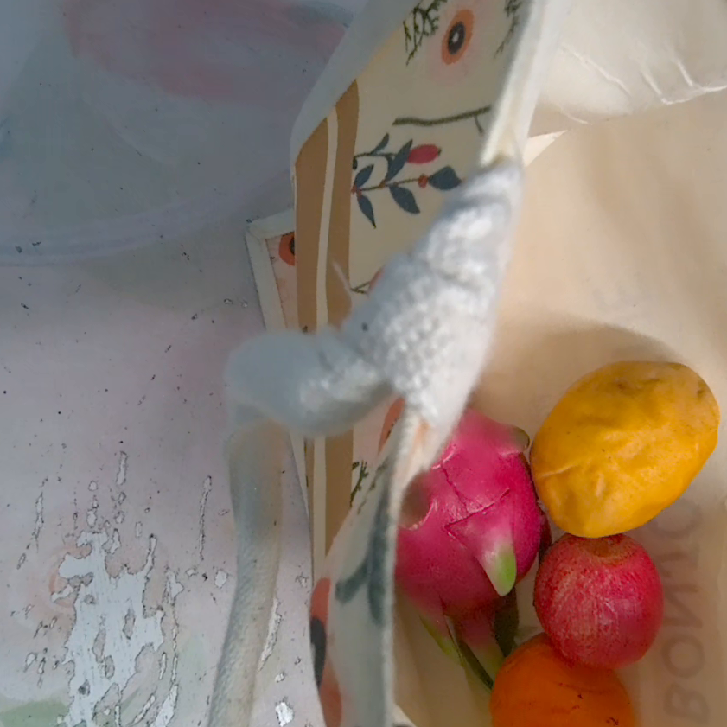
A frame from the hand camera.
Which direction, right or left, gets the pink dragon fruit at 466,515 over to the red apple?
Right.
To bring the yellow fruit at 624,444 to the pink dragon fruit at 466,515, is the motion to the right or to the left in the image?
Left.
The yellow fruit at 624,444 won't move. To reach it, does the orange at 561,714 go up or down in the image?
Up.
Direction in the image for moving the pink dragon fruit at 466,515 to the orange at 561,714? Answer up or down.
Down.
